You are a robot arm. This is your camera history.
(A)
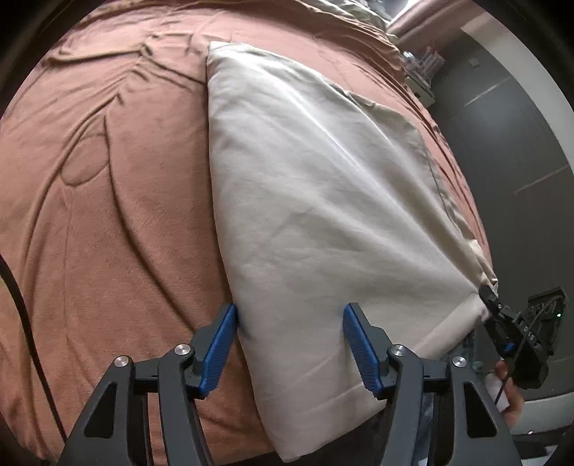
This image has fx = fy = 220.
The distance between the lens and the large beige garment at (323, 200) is 13.2 cm.
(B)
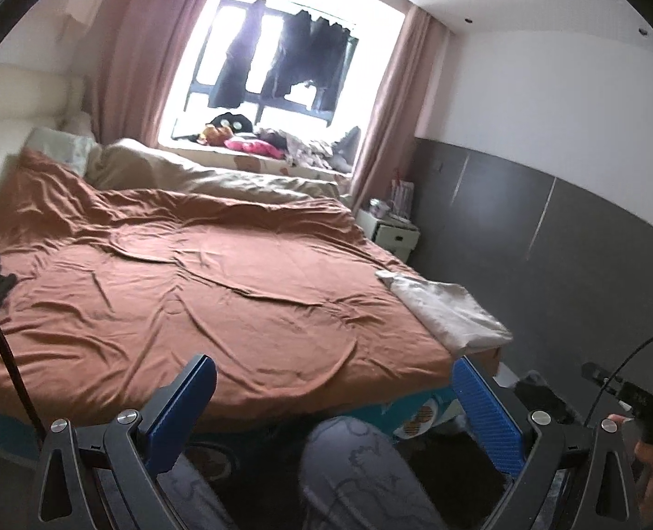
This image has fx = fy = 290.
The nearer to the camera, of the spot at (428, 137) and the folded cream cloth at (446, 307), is the folded cream cloth at (446, 307).
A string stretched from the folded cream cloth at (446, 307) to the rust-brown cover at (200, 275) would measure 71.4 cm.
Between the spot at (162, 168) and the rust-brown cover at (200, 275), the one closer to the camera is the rust-brown cover at (200, 275).
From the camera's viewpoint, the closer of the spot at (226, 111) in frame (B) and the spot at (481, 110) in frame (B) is the spot at (481, 110) in frame (B).
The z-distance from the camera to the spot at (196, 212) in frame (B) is 104.1 cm.
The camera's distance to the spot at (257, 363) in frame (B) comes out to 47.6 cm.
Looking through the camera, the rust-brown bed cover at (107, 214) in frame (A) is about 11.5 cm away.
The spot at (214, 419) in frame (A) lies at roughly 10.7 cm from the camera.
